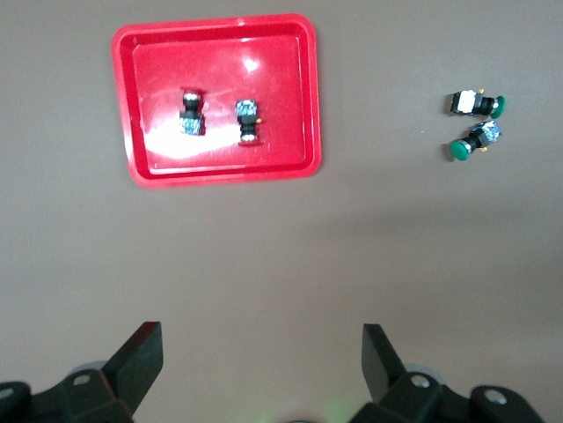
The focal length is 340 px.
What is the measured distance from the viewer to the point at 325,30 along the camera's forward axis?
0.578m

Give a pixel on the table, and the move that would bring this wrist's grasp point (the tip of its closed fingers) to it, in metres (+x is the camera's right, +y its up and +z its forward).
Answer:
[263, 361], offset (-0.032, -0.235, 0.527)

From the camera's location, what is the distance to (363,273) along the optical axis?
0.661 metres

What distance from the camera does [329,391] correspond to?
0.708 metres

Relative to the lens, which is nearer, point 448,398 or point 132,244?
point 448,398

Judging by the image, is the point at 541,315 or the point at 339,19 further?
the point at 541,315

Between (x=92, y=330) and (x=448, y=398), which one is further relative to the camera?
(x=92, y=330)

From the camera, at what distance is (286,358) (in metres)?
0.691

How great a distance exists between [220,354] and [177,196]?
0.330m

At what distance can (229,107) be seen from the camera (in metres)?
0.598

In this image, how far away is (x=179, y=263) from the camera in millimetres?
650

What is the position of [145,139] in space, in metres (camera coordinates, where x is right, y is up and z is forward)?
(-0.247, 0.135, 0.605)

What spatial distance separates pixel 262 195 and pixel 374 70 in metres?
0.293

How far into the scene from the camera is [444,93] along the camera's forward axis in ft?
1.970

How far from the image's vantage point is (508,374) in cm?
70.8

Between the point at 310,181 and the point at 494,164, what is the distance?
0.344 m

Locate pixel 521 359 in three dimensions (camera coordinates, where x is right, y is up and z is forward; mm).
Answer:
(492, -300, 702)

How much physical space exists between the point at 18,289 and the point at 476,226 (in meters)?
0.891
